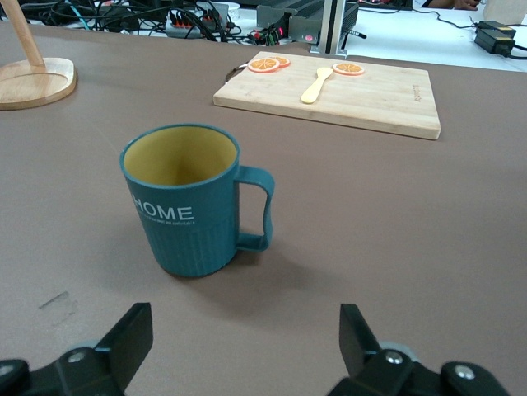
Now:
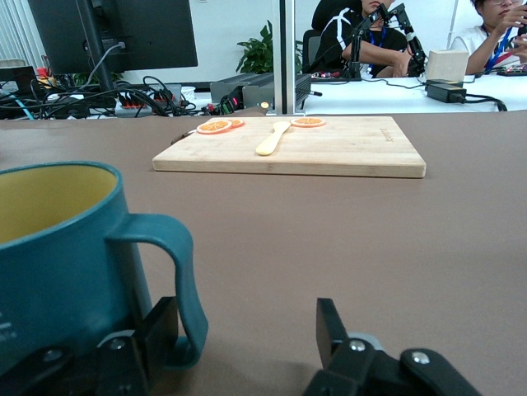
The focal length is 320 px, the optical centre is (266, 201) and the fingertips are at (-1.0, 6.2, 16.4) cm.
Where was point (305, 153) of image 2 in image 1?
[342, 105]
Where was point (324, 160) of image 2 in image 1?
[357, 114]
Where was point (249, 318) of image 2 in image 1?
[293, 230]
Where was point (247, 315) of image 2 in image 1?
[291, 227]
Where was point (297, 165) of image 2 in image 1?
[334, 116]
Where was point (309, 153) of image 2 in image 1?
[345, 106]
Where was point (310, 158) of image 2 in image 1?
[345, 111]
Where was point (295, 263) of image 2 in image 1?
[325, 199]
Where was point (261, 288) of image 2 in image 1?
[301, 212]
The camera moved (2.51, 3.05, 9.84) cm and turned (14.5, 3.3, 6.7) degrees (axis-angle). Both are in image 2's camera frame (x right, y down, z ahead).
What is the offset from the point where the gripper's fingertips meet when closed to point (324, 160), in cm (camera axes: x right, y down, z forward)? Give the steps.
Same point in image 1: (357, 114)
Lens distortion: small
Without the rotation = (357, 114) rotated by (-14.5, -3.3, -6.7) degrees = (329, 189)
Disparity in y = 189 - 160 = 29 px
Pixels from centre = 189 - 201 = -12 px
Depth = (focal length · move down - pixels from centre · move ahead) / disparity = (320 · 3.05 - (-12) · 9.84) / 29 = (976 - (-118.08)) / 29 = 1094.08 / 29 = 37.7 cm
Right of the camera = (x - centre x) · depth / focal length = (324 - 266) · 37.7 / 320 = 6.8 cm
Down from the camera = (y - centre y) · depth / focal length = (160 - 201) · 37.7 / 320 = -4.8 cm
Offset = (right, down, depth) - fingertips = (6.8, -4.8, 37.7) - (-1.0, 6.2, 16.4) = (7.8, -11.0, 21.3) cm
Would closing now pinch that exact spot? no
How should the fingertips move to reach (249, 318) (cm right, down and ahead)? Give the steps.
Same point in image 1: (293, 230)
Lens distortion: small
Without the rotation = (293, 230) rotated by (-14.5, -3.3, -6.7) degrees = (284, 312)
Disparity in x = 284 - 249 = 35 px
Pixels from centre = 284 - 266 = 18 px
Depth = (focal length · move right - pixels from centre · move ahead) / disparity = (320 · 2.51 - 18 · 9.84) / 35 = (803.2 - 177.12) / 35 = 626.08 / 35 = 17.9 cm
Right of the camera = (x - centre x) · depth / focal length = (249 - 266) · 17.9 / 320 = -1.0 cm
Down from the camera = (y - centre y) · depth / focal length = (318 - 201) · 17.9 / 320 = 6.5 cm
Offset = (right, down, depth) - fingertips = (-1.0, 6.5, 17.9) - (-1.0, 6.2, 16.4) = (0.0, 0.3, 1.5) cm
Would closing now pinch that exact spot? maybe
